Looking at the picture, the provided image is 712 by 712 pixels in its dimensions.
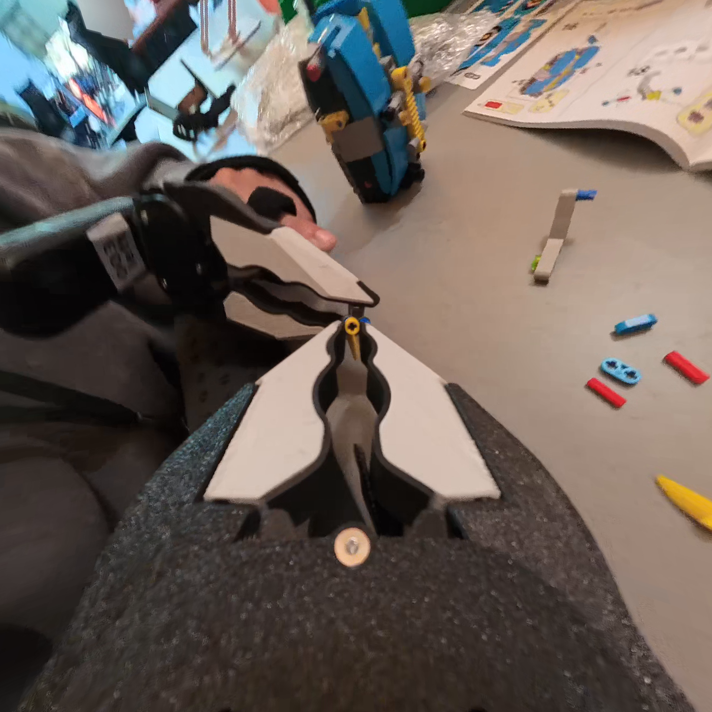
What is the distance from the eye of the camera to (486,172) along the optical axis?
0.232 metres

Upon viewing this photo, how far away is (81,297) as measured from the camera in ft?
0.527

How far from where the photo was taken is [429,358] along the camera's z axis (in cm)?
19.1

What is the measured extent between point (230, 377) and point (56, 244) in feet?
0.416

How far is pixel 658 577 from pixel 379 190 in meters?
0.286

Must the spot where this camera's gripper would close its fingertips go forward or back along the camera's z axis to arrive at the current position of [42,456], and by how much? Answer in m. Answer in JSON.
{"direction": "forward", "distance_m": 0.043}

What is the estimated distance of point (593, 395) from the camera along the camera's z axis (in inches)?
5.67

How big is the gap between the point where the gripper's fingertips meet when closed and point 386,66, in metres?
0.177

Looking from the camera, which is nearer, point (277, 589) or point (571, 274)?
point (277, 589)

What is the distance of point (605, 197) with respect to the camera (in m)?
0.181

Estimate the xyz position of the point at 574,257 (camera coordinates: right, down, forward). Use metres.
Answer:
(0.128, -0.057, 0.175)

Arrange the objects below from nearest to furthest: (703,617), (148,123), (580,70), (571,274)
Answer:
(703,617) < (571,274) < (580,70) < (148,123)

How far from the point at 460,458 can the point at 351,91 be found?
0.232 metres

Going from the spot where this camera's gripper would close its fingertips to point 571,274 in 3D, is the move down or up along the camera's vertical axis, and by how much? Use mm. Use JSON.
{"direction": "up", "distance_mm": 32}

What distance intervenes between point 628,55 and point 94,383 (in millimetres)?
447

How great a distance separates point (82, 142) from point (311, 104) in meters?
4.653

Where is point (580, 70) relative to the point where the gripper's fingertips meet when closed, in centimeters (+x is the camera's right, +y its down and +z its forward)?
(16.7, -19.7, 6.9)

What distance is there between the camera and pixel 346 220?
0.942 feet

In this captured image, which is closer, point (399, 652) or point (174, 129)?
point (399, 652)

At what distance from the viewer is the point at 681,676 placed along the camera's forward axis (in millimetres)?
101

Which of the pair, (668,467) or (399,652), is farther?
(668,467)

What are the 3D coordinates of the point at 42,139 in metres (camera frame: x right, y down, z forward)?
(-0.310, -0.214, 0.295)

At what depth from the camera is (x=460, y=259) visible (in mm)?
211

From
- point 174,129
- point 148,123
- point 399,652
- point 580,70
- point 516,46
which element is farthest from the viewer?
point 148,123

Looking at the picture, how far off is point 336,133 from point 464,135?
119 mm

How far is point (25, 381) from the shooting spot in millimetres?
191

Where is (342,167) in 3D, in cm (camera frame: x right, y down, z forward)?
(-1.2, -16.1, 25.5)
